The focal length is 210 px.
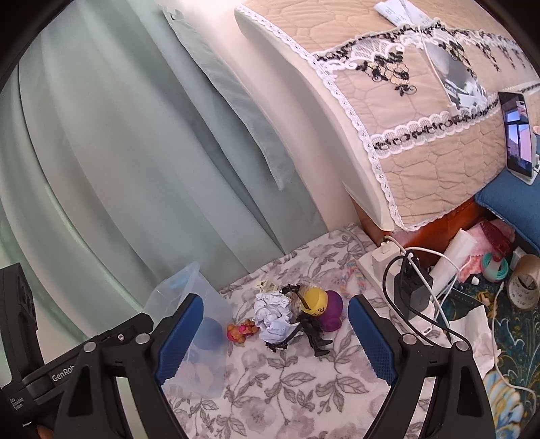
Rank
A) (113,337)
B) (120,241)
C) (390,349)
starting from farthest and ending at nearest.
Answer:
(120,241) > (113,337) > (390,349)

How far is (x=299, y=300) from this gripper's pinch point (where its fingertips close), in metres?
0.231

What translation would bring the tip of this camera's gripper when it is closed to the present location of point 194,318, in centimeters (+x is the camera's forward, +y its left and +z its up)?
(-3.4, 4.2, -0.5)

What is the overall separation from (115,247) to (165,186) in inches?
10.10

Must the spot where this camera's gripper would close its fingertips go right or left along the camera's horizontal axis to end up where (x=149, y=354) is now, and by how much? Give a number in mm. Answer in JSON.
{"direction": "left", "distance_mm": 51}

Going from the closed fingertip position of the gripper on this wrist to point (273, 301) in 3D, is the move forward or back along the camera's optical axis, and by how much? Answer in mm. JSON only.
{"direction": "forward", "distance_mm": 212}

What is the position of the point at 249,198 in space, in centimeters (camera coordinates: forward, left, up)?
(45.8, 5.4, 8.9)

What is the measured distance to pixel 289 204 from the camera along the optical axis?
481 millimetres

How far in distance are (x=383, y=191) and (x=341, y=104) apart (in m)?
0.140

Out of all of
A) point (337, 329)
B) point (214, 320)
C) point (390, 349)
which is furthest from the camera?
point (214, 320)

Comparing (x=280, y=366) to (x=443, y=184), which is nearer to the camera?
(x=443, y=184)

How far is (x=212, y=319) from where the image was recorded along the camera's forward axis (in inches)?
16.93

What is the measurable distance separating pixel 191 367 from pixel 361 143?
452mm

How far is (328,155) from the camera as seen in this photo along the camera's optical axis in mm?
445

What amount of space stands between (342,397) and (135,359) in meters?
0.282

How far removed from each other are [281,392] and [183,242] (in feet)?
1.352

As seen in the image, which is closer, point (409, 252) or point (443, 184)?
point (409, 252)

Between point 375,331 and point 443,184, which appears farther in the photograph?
point 443,184

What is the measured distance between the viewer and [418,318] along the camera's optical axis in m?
0.218

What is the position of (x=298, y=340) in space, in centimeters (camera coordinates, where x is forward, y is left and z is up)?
(34.2, -4.6, -18.6)

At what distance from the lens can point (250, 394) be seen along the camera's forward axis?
293mm

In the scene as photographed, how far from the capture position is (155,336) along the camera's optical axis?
0.232 feet

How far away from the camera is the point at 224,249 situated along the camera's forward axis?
21.33 inches

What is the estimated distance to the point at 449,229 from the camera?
0.290 m

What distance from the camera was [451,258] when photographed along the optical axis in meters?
0.245

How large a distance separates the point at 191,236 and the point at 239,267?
6.37 inches

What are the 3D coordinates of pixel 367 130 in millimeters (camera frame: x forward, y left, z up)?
(232, -127, 145)
